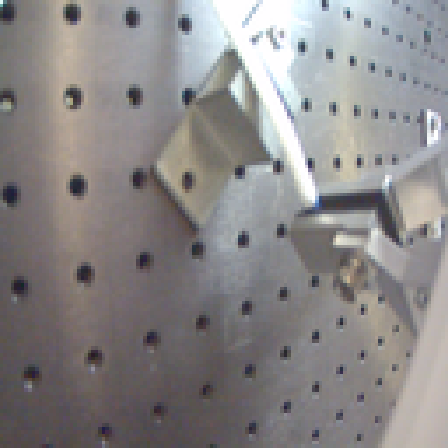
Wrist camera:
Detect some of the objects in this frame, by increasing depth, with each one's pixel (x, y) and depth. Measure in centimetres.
metal angle bracket: [243, 113], 13.5 cm
metal angle bracket: [432, 124], 30.2 cm

